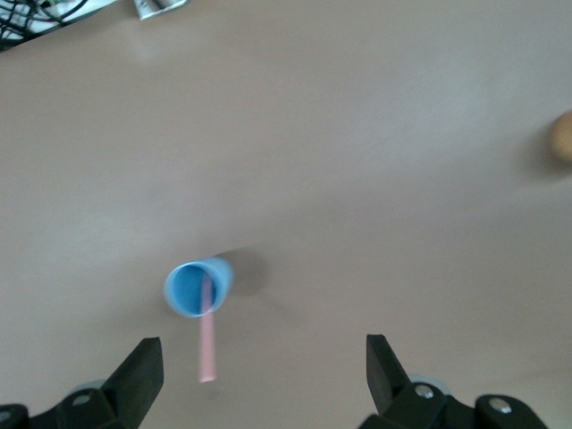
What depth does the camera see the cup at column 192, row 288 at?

The range from the camera to the cup at column 192, row 288 is 22.0 inches.

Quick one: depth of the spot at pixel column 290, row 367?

In camera coordinates, the spot at pixel column 290, row 367 has a depth of 23.3 inches.

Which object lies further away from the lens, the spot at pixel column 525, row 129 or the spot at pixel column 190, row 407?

Of the spot at pixel column 525, row 129 and the spot at pixel column 190, row 407, the more distant from the viewpoint is the spot at pixel column 190, row 407.

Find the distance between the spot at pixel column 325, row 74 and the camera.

Measured from the camera, the spot at pixel column 325, row 74 is 21.7 inches away.

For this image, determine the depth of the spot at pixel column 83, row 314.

From the lens, the spot at pixel column 83, row 314 is about 24.4 inches away.

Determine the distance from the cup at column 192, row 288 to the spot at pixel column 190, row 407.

From the cup at column 192, row 288 to the spot at pixel column 190, row 407 it is 9.2 inches.

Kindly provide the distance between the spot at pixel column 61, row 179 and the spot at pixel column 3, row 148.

The real-world distance between the spot at pixel column 61, row 179 and the spot at pixel column 3, row 148 is approximately 4.7 inches.

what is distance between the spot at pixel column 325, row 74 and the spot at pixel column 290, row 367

The distance from the spot at pixel column 325, row 74 to the spot at pixel column 290, row 367 is 19.4 inches.

